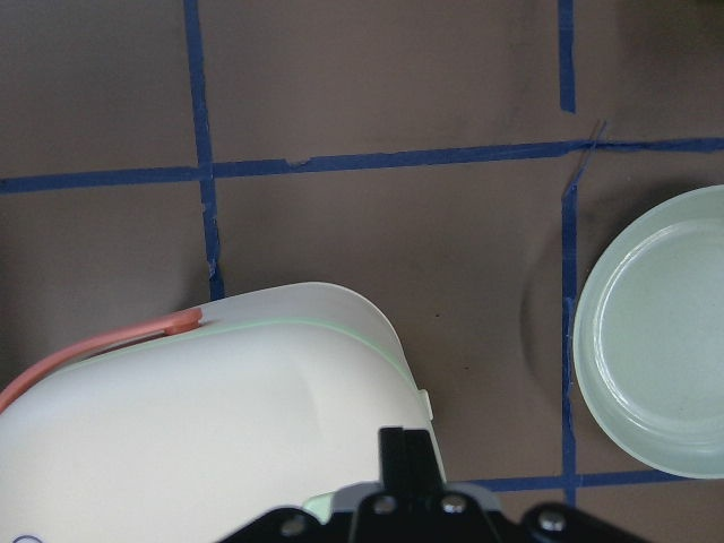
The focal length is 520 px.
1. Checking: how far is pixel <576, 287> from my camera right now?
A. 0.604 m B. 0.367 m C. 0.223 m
B.
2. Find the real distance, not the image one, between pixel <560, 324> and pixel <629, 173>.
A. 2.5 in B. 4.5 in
B.
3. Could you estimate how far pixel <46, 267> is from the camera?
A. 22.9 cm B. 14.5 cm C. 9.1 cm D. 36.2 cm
D.
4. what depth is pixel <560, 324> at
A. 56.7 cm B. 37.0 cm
B.
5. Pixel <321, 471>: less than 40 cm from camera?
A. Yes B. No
A.
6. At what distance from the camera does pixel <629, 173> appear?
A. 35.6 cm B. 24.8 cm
A.
